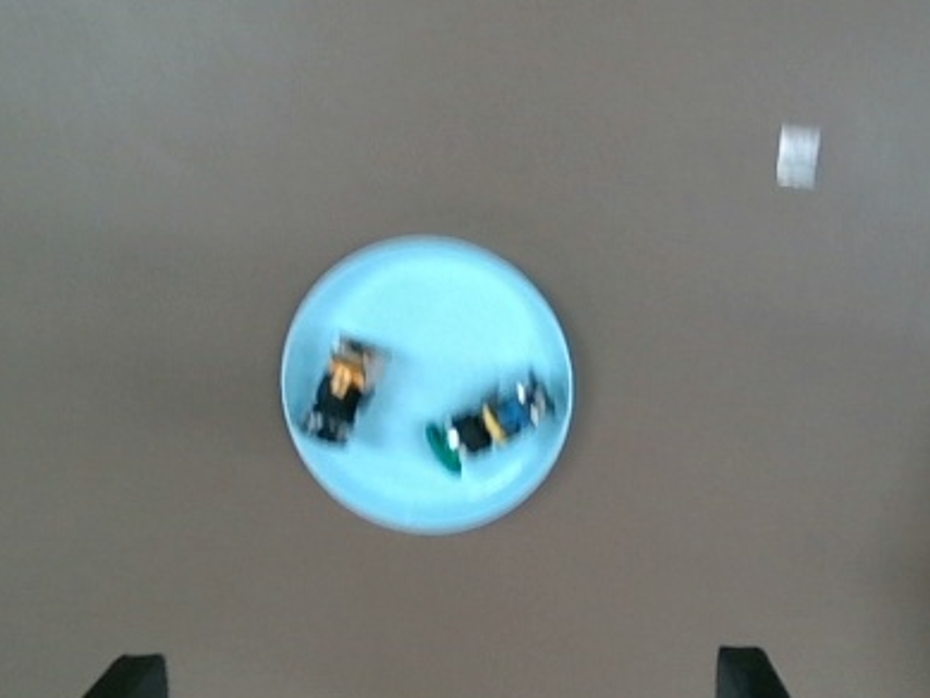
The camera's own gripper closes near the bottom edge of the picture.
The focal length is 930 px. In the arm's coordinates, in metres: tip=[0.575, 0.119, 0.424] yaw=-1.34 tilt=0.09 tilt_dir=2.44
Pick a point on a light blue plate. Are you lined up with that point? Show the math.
Light blue plate: at (455, 314)
Where the gripper would land: (540, 323)
Gap right in the picture ~ -0.054 m
Gap up in the picture ~ 0.005 m
Picture right, in the arm's axes = (cos(yaw), sin(yaw)) = (cos(-1.34), sin(-1.34)) = (0.229, -0.973)
Picture up, in the arm's axes = (-sin(yaw), cos(yaw)) = (0.973, 0.229)
Move = gap right * picture right + gap up * picture up = -0.054 * (0.229, -0.973) + 0.005 * (0.973, 0.229) = (-0.008, 0.054) m
Goal = tip + move = (0.575, 0.119) + (-0.008, 0.054) = (0.567, 0.173) m
Length of the move = sqrt((-0.008)**2 + 0.054**2) = 0.055 m
Lined up (within 0.02 m)? 0.055 >= 0.02, so no
